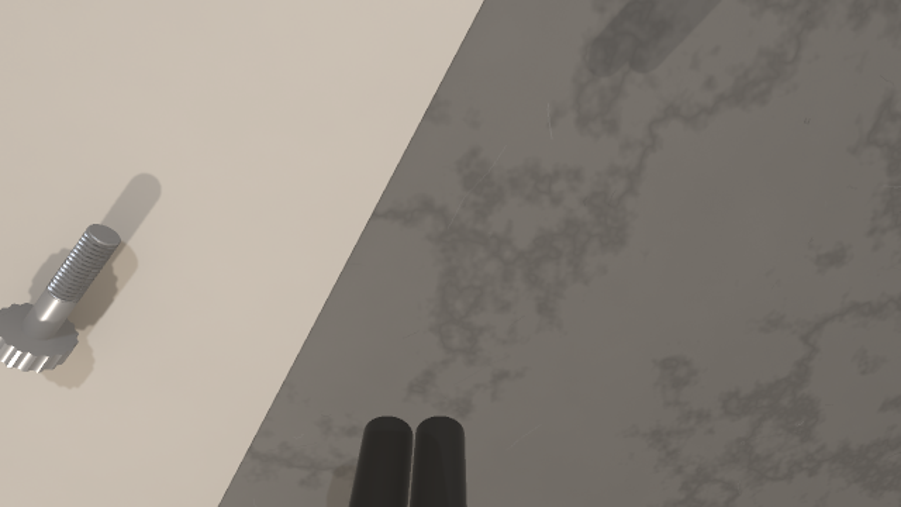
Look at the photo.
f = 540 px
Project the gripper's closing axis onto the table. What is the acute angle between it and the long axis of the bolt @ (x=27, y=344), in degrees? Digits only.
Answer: 49
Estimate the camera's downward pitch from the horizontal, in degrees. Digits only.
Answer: 67
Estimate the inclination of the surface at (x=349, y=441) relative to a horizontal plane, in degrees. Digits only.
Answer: 0
